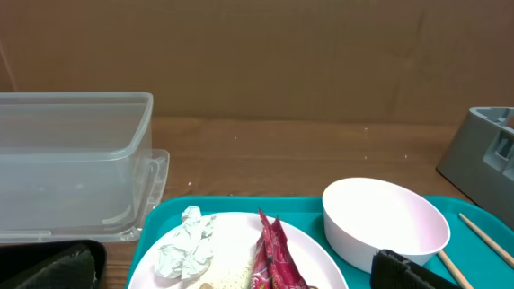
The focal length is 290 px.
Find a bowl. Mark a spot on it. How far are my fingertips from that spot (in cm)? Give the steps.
Where the fingertips would meet: at (230, 261), depth ≈ 9.5 cm
Bowl: at (385, 223), depth ≈ 33.8 cm
Forward = object depth − fingertip depth = 33.8 − 9.5 = 24.3 cm
Right of the fingertips ≈ 17.8 cm
Down from the fingertips ≈ 4.2 cm
Total distance = √(forward² + right² + down²) = √(24.3² + 17.8² + 4.2²) = 30.4 cm
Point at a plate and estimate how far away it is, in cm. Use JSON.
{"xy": [233, 232], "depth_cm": 31.7}
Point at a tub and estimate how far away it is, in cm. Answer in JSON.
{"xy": [45, 157], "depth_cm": 27.0}
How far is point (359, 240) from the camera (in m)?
0.26
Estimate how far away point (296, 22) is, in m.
0.52
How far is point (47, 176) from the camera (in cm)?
27.6
